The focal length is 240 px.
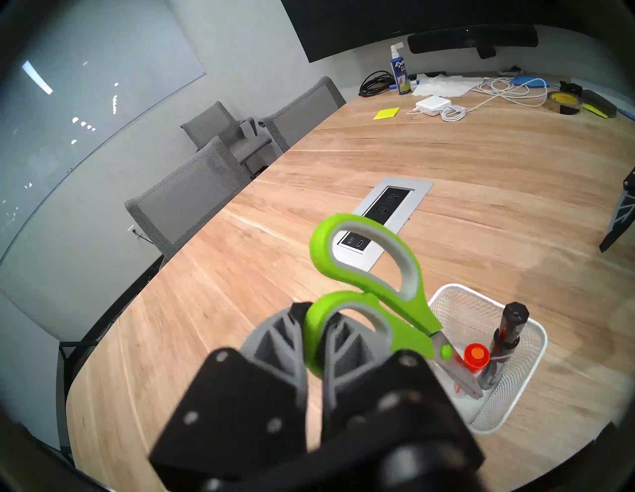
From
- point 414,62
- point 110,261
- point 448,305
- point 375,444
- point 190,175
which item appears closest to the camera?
point 375,444

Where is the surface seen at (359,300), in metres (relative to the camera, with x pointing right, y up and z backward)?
(0.019, -0.025, -0.106)

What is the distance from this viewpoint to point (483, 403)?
213 mm

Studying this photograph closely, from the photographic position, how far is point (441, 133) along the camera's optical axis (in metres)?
0.59

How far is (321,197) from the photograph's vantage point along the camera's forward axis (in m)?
0.61

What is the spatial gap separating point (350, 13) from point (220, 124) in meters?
1.66

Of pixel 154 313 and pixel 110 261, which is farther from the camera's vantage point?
pixel 110 261

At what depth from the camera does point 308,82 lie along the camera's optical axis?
4.687ft

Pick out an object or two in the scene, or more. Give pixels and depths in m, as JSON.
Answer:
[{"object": "black marker", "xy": [508, 329], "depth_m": 0.130}, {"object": "scissors", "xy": [409, 291], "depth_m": 0.126}, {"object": "orange-capped marker", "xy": [475, 357], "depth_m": 0.169}, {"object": "pen holder", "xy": [516, 388], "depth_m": 0.143}]

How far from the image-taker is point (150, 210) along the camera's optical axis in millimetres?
852

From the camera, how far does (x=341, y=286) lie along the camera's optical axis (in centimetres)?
39.5

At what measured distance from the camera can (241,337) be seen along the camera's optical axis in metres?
0.40

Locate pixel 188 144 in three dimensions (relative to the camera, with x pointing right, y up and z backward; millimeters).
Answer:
(-1194, 929, -2126)

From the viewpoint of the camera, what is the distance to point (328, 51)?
3.445 ft

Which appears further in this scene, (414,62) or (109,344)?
(414,62)

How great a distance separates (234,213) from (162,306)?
33.7cm

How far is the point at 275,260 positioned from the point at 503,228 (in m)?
0.41

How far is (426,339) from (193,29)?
8.620ft
